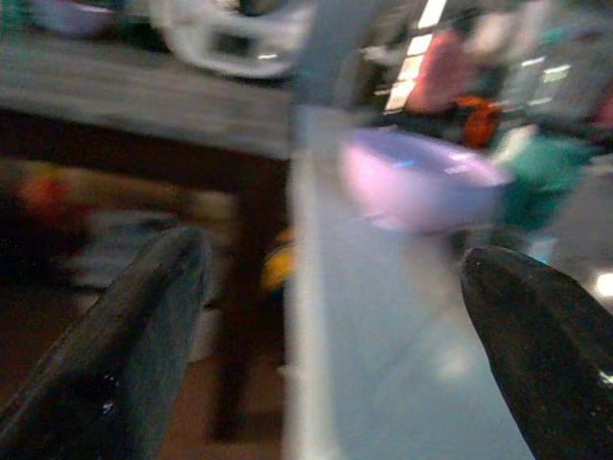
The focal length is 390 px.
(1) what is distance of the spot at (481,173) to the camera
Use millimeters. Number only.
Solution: 370
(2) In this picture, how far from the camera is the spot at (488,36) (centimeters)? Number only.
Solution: 88.5
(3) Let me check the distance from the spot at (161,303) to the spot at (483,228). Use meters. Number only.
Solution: 0.295
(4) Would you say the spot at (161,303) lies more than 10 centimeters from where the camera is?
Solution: no
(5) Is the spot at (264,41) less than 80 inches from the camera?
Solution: yes
